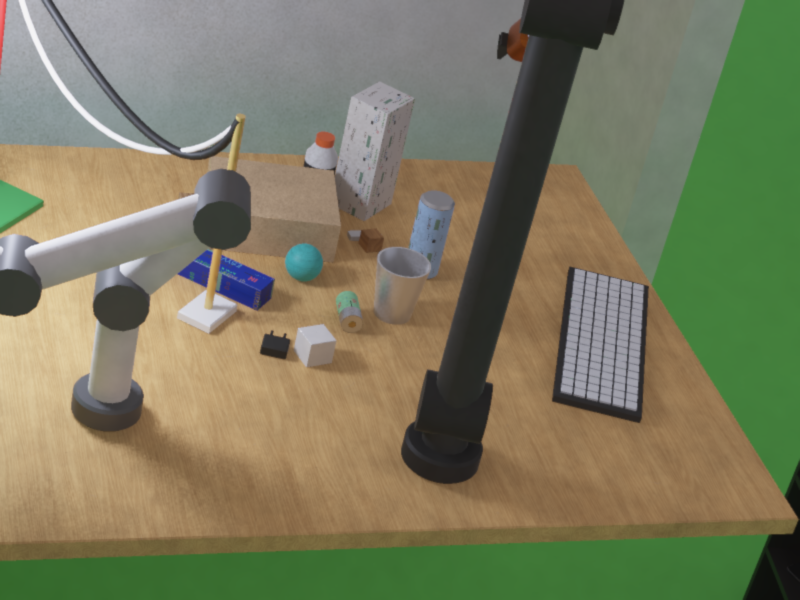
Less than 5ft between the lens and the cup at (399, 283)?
No
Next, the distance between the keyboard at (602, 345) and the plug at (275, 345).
1.7ft
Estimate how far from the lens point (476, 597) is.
12.2ft
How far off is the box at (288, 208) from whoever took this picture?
9.3ft
